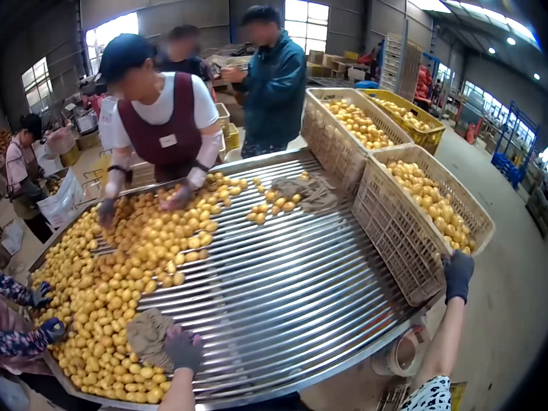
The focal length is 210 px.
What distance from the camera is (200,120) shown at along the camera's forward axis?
28.78 inches

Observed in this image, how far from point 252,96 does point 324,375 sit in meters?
1.331

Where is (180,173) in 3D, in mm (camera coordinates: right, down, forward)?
(-432, -147, 909)

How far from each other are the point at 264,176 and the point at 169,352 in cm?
86.7

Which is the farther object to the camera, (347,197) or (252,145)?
(252,145)

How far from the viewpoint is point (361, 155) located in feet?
2.519

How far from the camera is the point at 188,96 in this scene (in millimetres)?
667

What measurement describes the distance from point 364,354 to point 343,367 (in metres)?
0.067

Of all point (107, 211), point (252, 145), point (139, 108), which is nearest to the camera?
point (139, 108)

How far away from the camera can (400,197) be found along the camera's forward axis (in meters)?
0.578

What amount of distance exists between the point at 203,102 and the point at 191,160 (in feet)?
0.878

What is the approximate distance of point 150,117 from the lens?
0.643 metres

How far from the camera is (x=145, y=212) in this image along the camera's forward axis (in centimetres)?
82.7

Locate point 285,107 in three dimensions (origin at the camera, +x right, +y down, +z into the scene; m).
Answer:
(0.082, -0.615, 1.225)

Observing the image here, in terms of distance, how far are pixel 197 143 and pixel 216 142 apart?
79 millimetres

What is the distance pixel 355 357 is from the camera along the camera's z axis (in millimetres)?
449

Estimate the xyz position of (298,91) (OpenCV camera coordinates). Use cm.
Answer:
(15.9, -67.3, 111.9)

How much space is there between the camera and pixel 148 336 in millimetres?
448

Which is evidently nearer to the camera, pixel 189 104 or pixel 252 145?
pixel 189 104

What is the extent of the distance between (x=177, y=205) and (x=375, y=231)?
2.646 ft

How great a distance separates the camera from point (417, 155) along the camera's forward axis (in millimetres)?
774

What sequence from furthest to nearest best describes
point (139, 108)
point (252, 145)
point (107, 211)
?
1. point (252, 145)
2. point (107, 211)
3. point (139, 108)

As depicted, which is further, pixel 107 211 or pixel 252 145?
pixel 252 145
